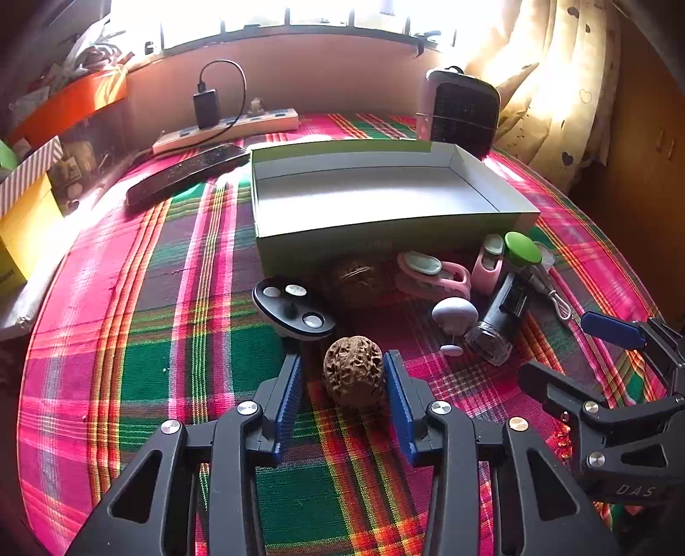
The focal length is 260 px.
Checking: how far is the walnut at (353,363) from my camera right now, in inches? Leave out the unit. 4
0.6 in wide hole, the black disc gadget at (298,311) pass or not no
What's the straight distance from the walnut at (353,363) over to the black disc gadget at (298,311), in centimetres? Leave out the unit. 4
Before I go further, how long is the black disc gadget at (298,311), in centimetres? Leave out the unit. 4
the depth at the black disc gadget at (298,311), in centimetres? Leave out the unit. 12
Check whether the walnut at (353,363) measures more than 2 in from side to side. no
